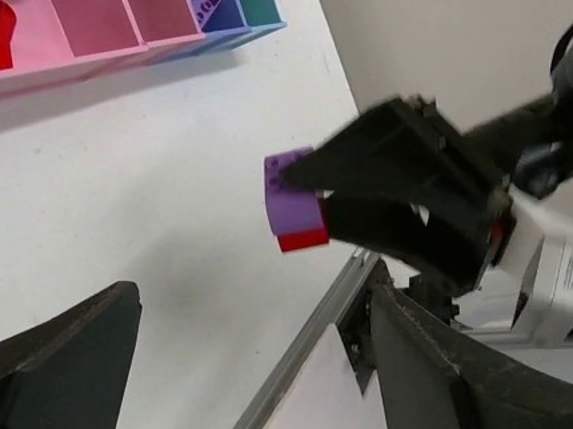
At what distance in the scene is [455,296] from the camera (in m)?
0.321

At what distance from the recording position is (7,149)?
356 millimetres

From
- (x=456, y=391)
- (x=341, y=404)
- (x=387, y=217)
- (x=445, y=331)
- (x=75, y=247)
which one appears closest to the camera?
(x=456, y=391)

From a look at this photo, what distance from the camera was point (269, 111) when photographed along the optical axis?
0.649m

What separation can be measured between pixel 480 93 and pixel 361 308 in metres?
0.416

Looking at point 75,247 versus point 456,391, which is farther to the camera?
point 75,247

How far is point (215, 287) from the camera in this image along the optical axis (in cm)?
50.9

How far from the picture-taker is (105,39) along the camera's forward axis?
15.52 inches

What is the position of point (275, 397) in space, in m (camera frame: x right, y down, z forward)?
(-0.012, 0.199, 0.559)

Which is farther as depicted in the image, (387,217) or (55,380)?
(387,217)

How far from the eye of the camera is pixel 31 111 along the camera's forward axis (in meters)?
0.377

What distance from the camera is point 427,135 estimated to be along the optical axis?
0.289m

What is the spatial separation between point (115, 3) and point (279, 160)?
178 mm

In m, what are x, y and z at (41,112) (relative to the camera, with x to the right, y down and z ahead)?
(-0.181, -0.075, 0.384)

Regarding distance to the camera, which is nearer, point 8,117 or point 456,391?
point 456,391

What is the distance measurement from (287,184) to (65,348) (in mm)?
220

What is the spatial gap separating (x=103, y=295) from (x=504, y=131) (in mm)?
257

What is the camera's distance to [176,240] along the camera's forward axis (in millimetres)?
477

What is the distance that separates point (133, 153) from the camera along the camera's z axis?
0.452m

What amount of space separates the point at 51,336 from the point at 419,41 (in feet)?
2.902

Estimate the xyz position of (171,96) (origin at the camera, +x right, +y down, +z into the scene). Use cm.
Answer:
(-11.1, -11.3, 50.5)

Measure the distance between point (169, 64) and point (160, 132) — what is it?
7.5cm

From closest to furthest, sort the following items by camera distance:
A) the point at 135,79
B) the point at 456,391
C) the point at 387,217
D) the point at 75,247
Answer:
the point at 456,391 → the point at 387,217 → the point at 75,247 → the point at 135,79
